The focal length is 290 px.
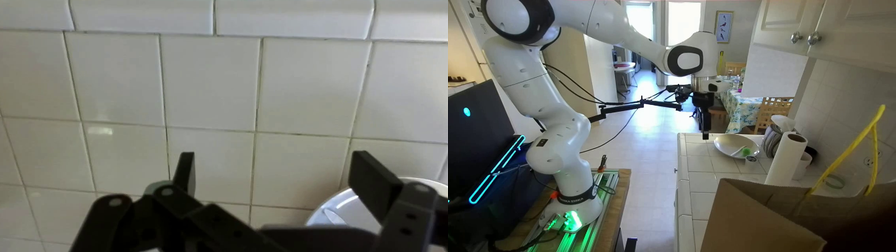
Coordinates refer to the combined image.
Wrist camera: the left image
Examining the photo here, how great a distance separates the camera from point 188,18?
303mm

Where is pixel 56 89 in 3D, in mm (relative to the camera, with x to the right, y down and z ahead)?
(-207, -45, 356)

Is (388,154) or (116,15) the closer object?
(116,15)

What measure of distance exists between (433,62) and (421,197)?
0.254 meters

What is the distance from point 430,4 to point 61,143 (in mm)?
453

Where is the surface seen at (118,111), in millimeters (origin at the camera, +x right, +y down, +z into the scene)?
(-132, -18, 361)

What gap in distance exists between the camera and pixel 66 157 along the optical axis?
0.401m

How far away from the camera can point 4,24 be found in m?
0.326

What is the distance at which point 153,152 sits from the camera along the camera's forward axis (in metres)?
0.383

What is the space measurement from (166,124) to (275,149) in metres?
0.140

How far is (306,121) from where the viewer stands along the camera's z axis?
0.342m

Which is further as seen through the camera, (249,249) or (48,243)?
(48,243)

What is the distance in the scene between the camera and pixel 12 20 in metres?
0.323

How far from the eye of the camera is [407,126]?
33.3 cm

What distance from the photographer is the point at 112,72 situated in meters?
0.339

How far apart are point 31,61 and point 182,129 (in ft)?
0.643

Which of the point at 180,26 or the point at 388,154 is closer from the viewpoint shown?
the point at 180,26
